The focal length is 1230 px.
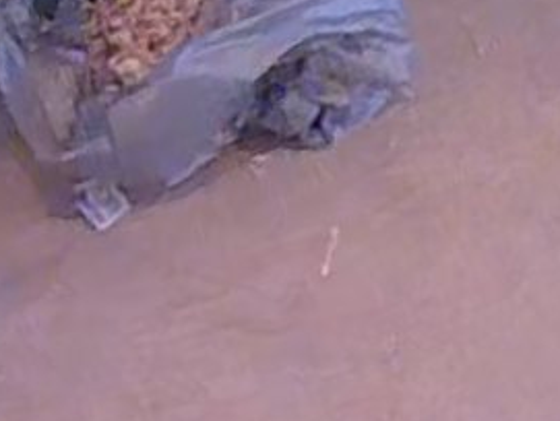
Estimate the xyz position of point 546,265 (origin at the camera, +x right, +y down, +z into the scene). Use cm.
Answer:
(28.2, 5.7, 134.8)

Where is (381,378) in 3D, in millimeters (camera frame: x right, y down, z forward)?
(96, 161, 1215)

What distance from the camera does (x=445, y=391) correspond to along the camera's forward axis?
121.0 centimetres

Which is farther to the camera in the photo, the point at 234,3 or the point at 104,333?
the point at 234,3

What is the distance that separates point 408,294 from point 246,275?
0.17 meters

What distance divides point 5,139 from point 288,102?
1.077ft

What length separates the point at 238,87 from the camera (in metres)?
1.36

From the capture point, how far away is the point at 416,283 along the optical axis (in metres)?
1.31

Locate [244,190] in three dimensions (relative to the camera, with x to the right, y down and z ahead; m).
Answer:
(-0.039, -0.022, 1.383)

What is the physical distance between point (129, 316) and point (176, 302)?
0.05m

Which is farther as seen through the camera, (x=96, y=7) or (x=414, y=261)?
(x=96, y=7)

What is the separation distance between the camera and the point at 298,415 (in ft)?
3.89

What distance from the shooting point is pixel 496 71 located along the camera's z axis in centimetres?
156.8

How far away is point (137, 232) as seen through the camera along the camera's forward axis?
134.8 centimetres

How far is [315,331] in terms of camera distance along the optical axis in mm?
1261

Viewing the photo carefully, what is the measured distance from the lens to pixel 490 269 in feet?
4.36

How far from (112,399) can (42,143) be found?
12.91 inches

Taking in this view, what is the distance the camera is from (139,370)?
4.055 ft

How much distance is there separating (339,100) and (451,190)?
0.17m

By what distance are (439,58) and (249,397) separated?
0.56 metres

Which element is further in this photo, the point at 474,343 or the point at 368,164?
the point at 368,164
